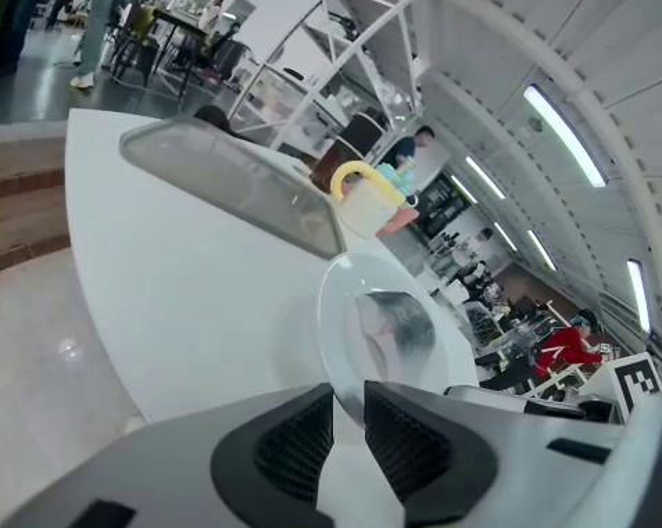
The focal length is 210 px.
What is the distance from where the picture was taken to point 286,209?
1.032ft

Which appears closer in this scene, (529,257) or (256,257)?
(256,257)

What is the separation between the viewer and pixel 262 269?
0.197m

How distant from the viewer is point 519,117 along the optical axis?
1718 mm

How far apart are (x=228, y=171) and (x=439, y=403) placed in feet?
1.134

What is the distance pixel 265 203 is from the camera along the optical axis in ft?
0.939

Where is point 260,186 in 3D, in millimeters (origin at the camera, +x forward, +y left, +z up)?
(309, 110, 119)

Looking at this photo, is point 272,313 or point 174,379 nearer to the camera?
point 174,379

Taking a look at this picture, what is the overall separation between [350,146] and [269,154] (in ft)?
0.665

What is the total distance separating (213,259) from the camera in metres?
0.167

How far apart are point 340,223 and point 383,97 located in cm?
213.9

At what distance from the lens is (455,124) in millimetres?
2951

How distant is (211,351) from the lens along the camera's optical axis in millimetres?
118

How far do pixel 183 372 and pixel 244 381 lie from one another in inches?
1.46

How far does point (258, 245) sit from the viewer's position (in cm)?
21.6

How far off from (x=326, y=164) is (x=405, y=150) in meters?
1.903

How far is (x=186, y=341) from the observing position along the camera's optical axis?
0.112m

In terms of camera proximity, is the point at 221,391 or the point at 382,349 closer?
the point at 221,391

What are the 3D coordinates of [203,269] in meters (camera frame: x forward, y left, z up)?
(0.154, 0.101, -0.004)

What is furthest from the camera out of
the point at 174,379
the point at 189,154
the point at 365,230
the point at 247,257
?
the point at 365,230

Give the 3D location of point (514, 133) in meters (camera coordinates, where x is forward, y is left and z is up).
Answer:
(2.019, -2.491, 1.903)

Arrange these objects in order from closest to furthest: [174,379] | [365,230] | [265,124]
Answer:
1. [174,379]
2. [365,230]
3. [265,124]

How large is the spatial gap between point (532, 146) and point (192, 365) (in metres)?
3.708
